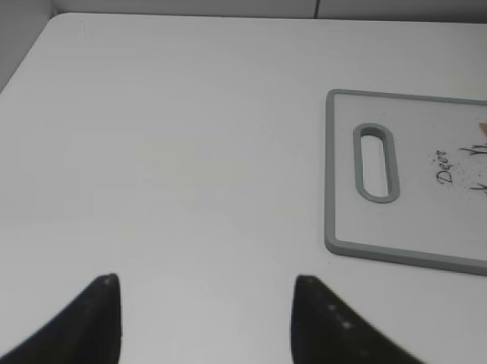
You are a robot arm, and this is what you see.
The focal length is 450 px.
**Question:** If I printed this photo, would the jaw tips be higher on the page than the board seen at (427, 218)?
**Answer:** no

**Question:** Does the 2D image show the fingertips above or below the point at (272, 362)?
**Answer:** above

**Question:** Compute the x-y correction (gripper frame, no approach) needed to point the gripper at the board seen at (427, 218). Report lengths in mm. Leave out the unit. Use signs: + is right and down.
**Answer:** (201, 93)

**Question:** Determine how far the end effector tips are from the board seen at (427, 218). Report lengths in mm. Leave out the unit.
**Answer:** 349

